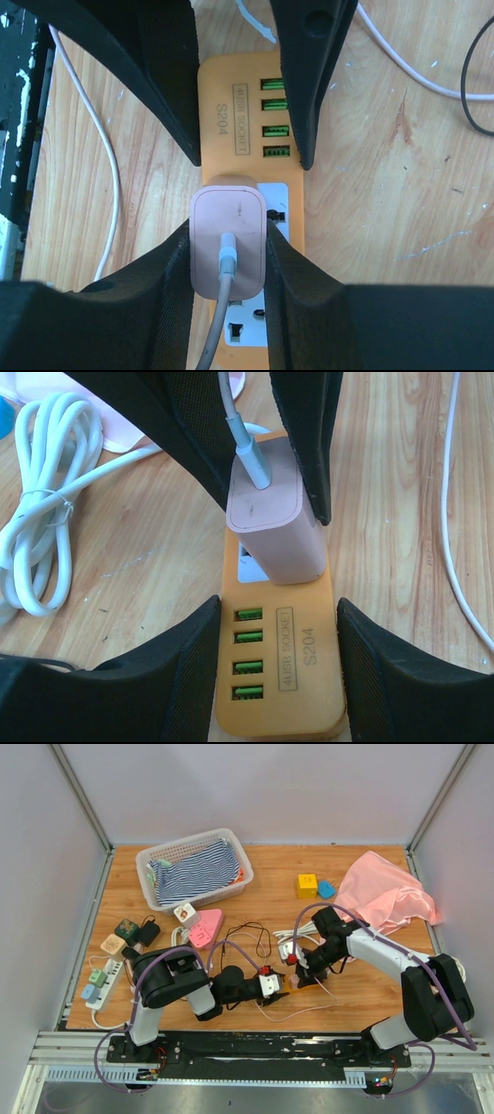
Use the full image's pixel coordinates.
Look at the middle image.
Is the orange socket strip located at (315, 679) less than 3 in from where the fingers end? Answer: Yes
